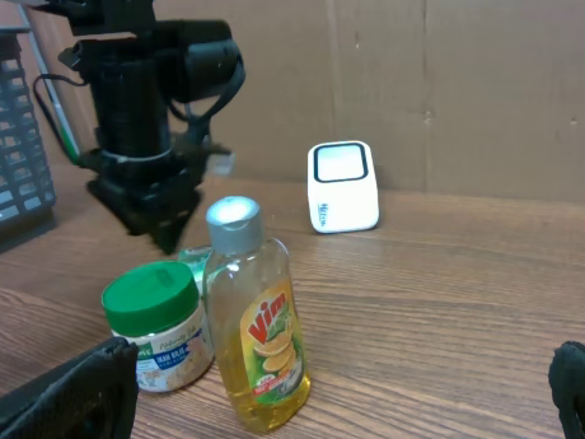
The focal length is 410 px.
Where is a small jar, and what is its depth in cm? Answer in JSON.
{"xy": [150, 299], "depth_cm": 29.9}
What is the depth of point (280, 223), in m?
0.586
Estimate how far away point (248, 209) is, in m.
0.240
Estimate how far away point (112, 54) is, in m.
0.310
